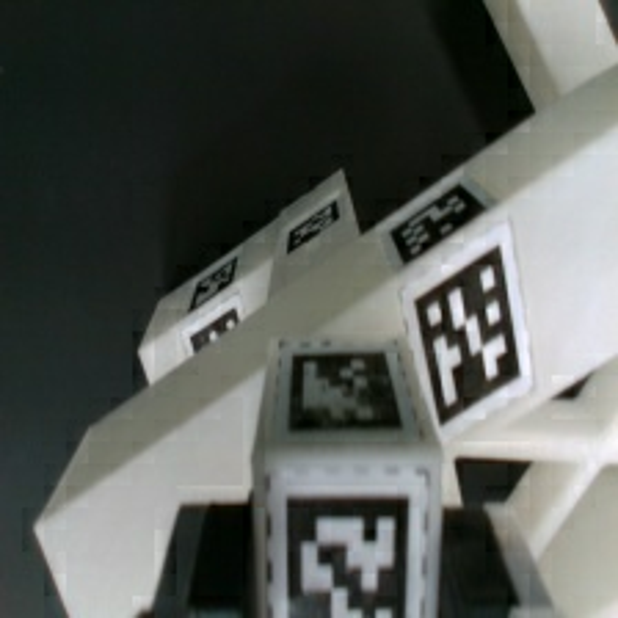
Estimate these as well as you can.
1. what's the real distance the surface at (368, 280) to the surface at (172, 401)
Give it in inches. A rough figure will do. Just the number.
2
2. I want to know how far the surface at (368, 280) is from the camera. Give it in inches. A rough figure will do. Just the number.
4
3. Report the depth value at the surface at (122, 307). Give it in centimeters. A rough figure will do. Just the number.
21
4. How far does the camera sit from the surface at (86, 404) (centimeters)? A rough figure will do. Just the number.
22
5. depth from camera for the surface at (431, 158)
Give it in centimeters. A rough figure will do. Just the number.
19
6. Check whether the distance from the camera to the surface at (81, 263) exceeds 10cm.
yes
